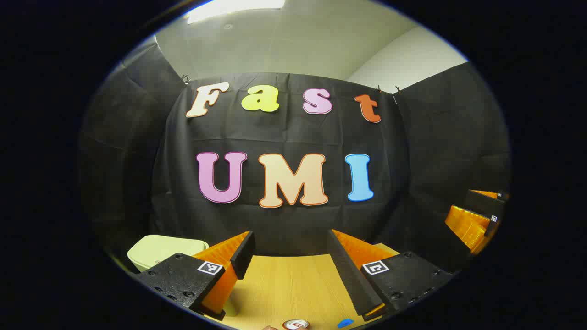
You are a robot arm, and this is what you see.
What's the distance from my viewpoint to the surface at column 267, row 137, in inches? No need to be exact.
28in

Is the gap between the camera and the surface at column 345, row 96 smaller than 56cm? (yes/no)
No

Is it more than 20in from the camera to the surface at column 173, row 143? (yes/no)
Yes

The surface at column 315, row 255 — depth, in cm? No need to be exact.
63cm

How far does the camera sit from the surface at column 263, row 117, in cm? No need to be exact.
72cm

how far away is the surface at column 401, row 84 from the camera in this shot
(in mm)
770mm

